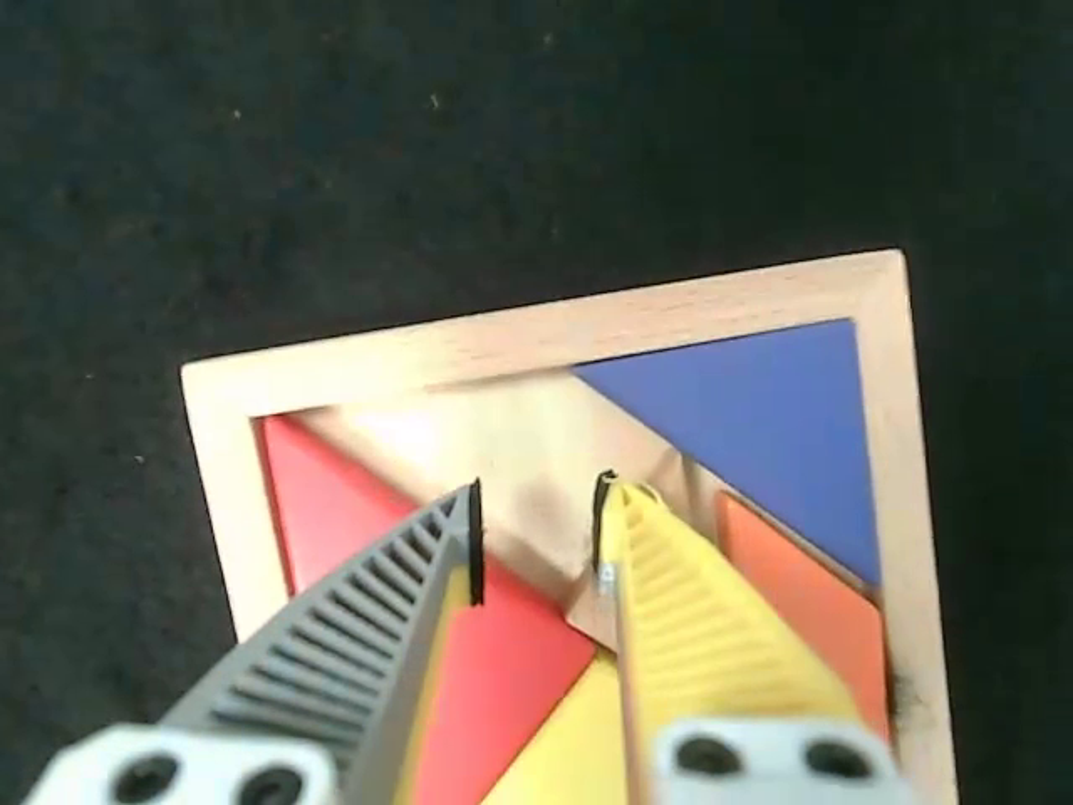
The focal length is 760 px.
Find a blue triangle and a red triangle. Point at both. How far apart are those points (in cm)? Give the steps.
Blue triangle: at (753, 413), depth ≈ 13.3 cm
Red triangle: at (503, 681), depth ≈ 13.7 cm
Difference in the image plane ≈ 6.5 cm
Depth difference = 13.7 − 13.3 = 0.4 cm
Distance = √(difference in the image plane² + depth difference²) = √(6.5² + 0.4²) = 6.5 cm
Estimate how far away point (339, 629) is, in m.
0.094
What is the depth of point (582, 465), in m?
0.137
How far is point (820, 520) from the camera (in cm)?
13.7
